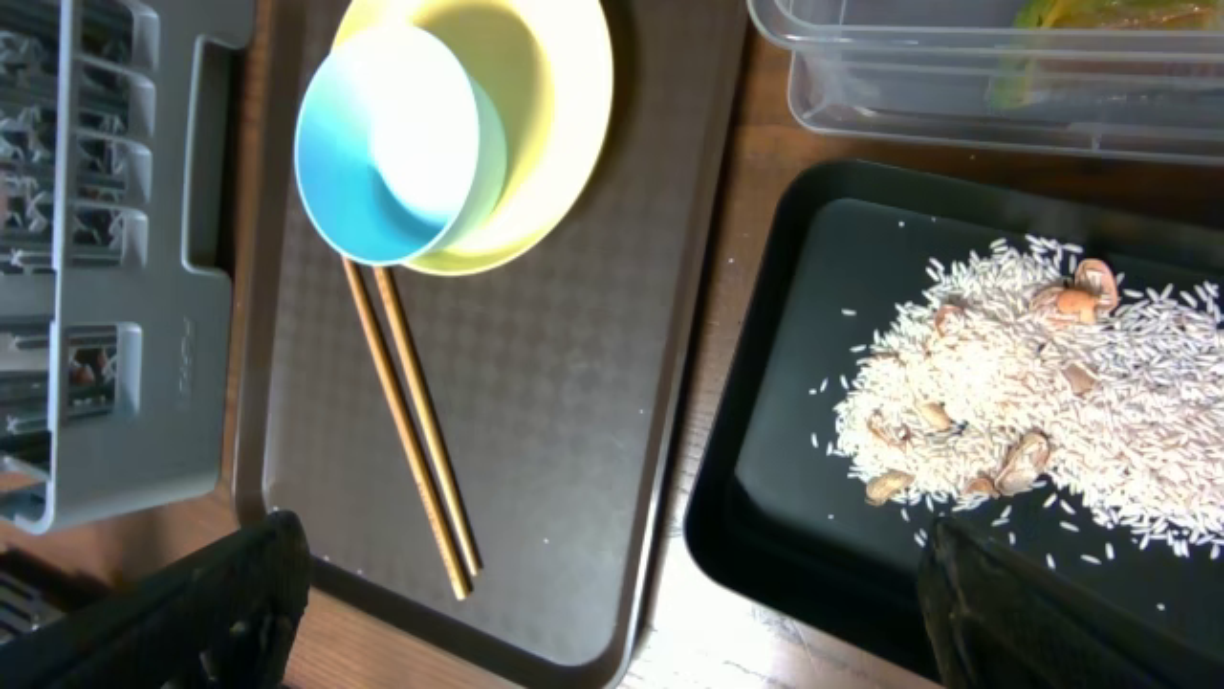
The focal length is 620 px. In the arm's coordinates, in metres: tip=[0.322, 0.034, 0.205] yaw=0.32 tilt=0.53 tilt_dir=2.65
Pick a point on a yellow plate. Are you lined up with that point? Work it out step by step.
Yellow plate: pixel (528, 44)
Going straight down, the gripper lands at: (778, 395)
Error right in the image: about -0.130 m
Error up in the image: about 0.179 m
Image right, in the arm's axes = (cos(yaw), sin(yaw)) = (cos(0.32), sin(0.32)) = (0.949, 0.315)
Image up, in the arm's axes = (-sin(yaw), cos(yaw)) = (-0.315, 0.949)
Move = error right * image right + error up * image up = -0.130 * (0.949, 0.315) + 0.179 * (-0.315, 0.949) = (-0.180, 0.129) m
Target = tip + move = (0.322, 0.034) + (-0.180, 0.129) = (0.142, 0.163) m
Length of the move = sqrt((-0.180)^2 + 0.129^2) = 0.221 m
Lined up (within 0.02 m)? 0.221 >= 0.02, so no
